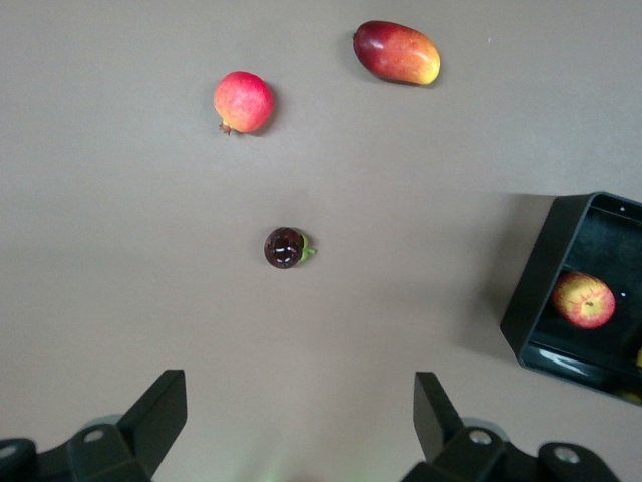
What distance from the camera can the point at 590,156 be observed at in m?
0.548

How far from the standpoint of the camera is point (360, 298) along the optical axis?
0.617 meters

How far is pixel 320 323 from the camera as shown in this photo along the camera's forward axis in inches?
24.86

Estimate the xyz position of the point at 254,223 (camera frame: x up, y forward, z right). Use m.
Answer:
(0.034, 0.611, -0.110)

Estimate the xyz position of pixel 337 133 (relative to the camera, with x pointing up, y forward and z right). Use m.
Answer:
(0.166, 0.574, 0.020)

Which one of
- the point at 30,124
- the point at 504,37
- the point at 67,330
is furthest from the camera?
the point at 67,330

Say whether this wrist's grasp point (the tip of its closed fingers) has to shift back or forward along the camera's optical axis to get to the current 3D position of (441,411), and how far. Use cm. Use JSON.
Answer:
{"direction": "back", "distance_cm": 4.4}

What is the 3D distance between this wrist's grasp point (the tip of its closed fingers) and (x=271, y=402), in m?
0.548

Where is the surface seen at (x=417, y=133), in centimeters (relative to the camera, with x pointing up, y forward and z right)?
(16.3, 56.3, 13.6)

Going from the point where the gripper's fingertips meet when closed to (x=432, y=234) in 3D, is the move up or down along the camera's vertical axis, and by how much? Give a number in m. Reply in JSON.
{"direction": "up", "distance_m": 0.079}

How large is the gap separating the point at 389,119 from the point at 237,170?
0.241 metres

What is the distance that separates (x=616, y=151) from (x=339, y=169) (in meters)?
0.392

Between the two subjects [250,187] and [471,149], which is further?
[250,187]

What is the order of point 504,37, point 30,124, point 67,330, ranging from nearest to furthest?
point 504,37 → point 30,124 → point 67,330

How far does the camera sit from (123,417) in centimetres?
11.7

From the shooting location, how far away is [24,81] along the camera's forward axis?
1.985 ft

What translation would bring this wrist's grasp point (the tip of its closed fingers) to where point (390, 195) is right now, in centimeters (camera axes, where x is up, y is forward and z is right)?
(13.7, 41.9, 11.0)

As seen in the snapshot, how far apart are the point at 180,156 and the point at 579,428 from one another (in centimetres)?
77.3

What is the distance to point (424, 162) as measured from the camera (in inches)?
22.43

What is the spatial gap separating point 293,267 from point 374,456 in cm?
35.8

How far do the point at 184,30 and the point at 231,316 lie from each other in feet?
1.459

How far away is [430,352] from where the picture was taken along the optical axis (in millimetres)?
623

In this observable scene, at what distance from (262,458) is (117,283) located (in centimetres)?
39.6

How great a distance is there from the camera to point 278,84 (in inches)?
22.47

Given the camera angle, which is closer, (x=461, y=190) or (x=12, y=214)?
(x=461, y=190)

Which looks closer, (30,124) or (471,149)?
(471,149)

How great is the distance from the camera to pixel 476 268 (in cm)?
59.2
